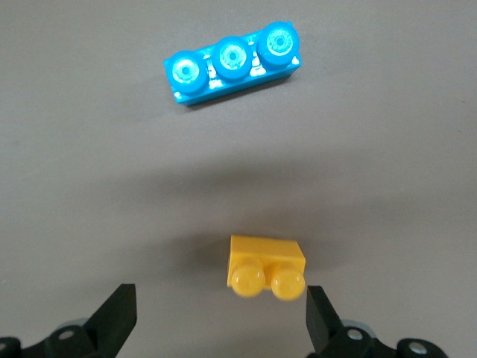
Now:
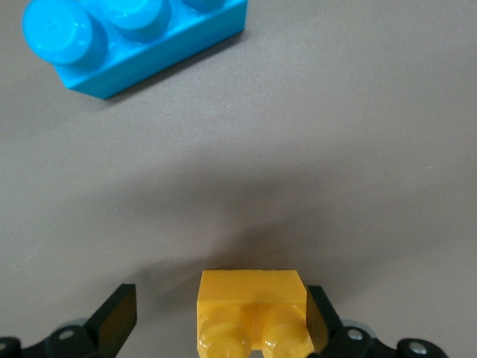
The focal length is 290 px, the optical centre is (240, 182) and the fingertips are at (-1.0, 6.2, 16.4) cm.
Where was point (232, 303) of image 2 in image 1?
[254, 256]
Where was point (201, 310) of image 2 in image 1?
[233, 258]
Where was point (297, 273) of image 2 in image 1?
[297, 244]
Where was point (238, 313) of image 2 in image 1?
[258, 262]
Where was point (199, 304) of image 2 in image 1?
[232, 254]
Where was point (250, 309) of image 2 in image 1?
[265, 260]
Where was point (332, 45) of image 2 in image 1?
[348, 93]
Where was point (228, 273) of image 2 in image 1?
[249, 237]
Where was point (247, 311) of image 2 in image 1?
[263, 261]
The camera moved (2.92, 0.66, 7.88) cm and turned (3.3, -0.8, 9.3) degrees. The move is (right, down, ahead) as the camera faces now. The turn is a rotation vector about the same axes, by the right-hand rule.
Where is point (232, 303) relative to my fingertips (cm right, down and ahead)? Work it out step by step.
Same point in image 1: (254, 256)
Lens distortion: small
Without the rotation = (254, 256) rotated by (-3.3, 0.8, -9.3) degrees = (272, 270)
Disparity in x = 272 − 232 = 40 px
Pixels from centre = 272 − 240 = 32 px
Depth = (focal length × move right − pixels from centre × move ahead) ÷ disparity = (290 × 2.92 − 32 × 7.88) ÷ 40 = (846.8 − 252.16) ÷ 40 = 594.64 ÷ 40 = 14.9 cm
Right of the camera = (x − centre x) × depth ÷ focal length = (232 − 240) × 14.9 ÷ 290 = -0.4 cm
Down from the camera = (y − centre y) × depth ÷ focal length = (303 − 182) × 14.9 ÷ 290 = 6.2 cm
Offset = (right, down, depth) − fingertips = (-0.4, 6.2, 14.9) − (-1.0, 6.2, 16.4) = (0.6, 0.0, -1.5) cm
Would the fingertips close on that exact spot? yes
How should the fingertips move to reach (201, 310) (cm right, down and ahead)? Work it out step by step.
Same point in image 1: (233, 258)
Lens distortion: small
Without the rotation = (233, 258) rotated by (-3.3, 0.8, -9.3) degrees = (251, 276)
Disparity in x = 251 − 201 = 50 px
Pixels from centre = 251 − 240 = 11 px
Depth = (focal length × move right − pixels from centre × move ahead) ÷ disparity = (290 × 2.92 − 11 × 7.88) ÷ 50 = (846.8 − 86.68) ÷ 50 = 760.12 ÷ 50 = 15.2 cm
Right of the camera = (x − centre x) × depth ÷ focal length = (201 − 240) × 15.2 ÷ 290 = -2.0 cm
Down from the camera = (y − centre y) × depth ÷ focal length = (310 − 182) × 15.2 ÷ 290 = 6.7 cm
Offset = (right, down, depth) − fingertips = (-2.0, 6.7, 15.2) − (-1.0, 6.2, 16.4) = (-1.0, 0.5, -1.2) cm
Would the fingertips close on that exact spot? yes
